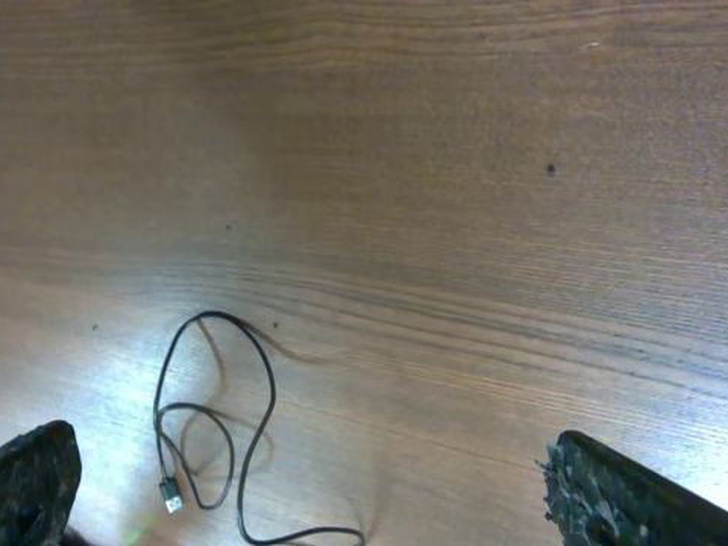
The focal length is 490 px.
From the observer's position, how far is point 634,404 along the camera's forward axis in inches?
11.14

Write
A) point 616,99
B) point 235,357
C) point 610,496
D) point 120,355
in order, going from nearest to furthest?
1. point 610,496
2. point 616,99
3. point 235,357
4. point 120,355

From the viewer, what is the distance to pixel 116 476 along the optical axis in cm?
45.8

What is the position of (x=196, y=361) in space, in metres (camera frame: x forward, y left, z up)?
(0.385, 0.135, -0.071)

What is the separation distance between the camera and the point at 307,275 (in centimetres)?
33.1

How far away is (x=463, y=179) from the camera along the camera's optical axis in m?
0.283

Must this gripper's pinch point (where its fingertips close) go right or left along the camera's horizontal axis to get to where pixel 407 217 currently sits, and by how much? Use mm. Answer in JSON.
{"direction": "right", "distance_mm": 34}

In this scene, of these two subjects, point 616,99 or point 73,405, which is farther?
point 73,405

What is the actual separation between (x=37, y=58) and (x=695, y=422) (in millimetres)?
508

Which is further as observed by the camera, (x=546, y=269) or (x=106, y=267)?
(x=106, y=267)

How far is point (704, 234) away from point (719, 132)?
47 mm

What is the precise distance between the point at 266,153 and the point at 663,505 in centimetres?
29.2

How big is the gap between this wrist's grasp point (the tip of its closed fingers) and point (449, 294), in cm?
21.7

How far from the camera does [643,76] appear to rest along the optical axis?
9.63 inches

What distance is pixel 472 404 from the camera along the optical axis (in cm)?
31.5

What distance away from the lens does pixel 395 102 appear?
285 mm

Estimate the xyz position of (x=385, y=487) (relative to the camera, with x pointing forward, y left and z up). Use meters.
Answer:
(0.352, -0.015, -0.153)

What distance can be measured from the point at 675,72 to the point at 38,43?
426mm

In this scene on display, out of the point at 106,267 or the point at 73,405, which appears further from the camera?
the point at 73,405

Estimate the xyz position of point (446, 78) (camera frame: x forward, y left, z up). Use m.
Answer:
(0.273, -0.045, 0.106)

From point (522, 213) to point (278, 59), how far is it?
173 mm

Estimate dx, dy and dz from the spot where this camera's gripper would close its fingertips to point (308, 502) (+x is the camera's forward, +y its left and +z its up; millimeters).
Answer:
(286, 35, -145)

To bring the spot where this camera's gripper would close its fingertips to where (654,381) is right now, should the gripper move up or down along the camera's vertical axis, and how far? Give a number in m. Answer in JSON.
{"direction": "down", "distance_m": 0.023}

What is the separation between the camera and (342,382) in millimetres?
343

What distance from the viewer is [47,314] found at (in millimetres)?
434

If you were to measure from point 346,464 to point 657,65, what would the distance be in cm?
30.4

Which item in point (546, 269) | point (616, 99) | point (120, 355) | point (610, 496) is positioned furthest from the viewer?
point (120, 355)
